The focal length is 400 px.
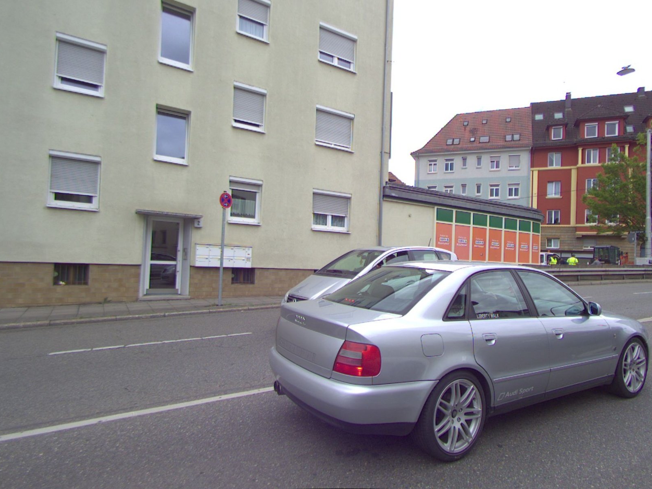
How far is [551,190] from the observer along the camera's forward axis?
46550 millimetres

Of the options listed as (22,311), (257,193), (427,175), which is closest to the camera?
(22,311)

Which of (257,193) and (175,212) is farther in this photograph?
(257,193)

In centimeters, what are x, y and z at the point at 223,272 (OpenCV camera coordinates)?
(-317, 84, 1263)

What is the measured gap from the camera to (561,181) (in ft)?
151

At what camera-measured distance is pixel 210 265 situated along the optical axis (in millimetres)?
12425

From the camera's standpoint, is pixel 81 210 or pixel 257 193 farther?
pixel 257 193

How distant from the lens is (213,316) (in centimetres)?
917

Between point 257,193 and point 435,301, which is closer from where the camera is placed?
point 435,301

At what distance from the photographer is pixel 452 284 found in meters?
4.78

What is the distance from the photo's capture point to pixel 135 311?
9397mm

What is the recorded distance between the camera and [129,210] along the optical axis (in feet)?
37.1

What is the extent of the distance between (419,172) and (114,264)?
152 ft

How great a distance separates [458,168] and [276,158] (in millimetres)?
42211

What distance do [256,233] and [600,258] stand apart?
2169 centimetres

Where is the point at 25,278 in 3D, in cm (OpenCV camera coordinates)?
(-734, 81, 1019)

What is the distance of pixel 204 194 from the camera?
12.3 metres

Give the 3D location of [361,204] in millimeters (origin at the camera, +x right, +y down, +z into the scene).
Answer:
(1353, -1459, 15226)

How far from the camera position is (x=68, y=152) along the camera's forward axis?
1063 cm

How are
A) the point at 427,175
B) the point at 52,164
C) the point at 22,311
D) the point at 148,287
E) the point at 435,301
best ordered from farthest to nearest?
the point at 427,175, the point at 148,287, the point at 52,164, the point at 22,311, the point at 435,301

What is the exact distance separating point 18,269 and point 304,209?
7965 millimetres

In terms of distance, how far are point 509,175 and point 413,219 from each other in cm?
3740

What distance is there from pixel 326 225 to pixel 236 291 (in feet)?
12.9
